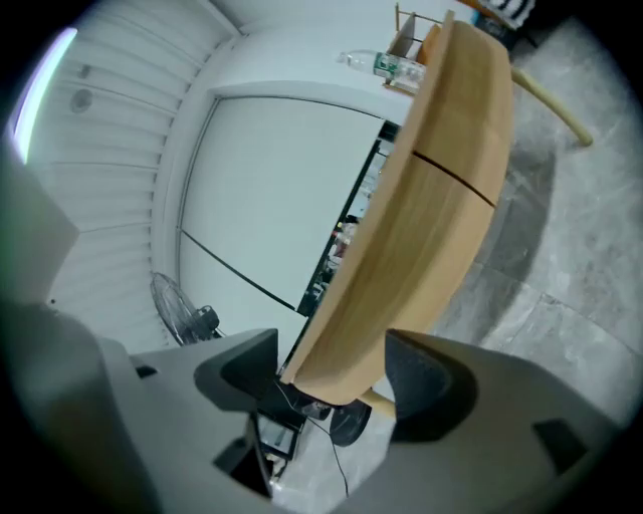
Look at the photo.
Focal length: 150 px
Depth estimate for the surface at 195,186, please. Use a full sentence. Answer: The surface at 195,186 has a depth from the camera of 138 cm.
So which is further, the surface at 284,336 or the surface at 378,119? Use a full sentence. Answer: Between the surface at 284,336 and the surface at 378,119, the more distant from the lens is the surface at 284,336.
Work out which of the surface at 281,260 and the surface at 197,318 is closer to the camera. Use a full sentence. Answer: Of the two, the surface at 281,260 and the surface at 197,318, the one nearest the camera is the surface at 197,318.
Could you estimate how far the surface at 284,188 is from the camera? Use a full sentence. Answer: The camera is separated from the surface at 284,188 by 114 cm.
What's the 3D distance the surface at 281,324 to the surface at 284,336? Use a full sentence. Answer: The straight-line distance between the surface at 281,324 and the surface at 284,336 is 16 cm.
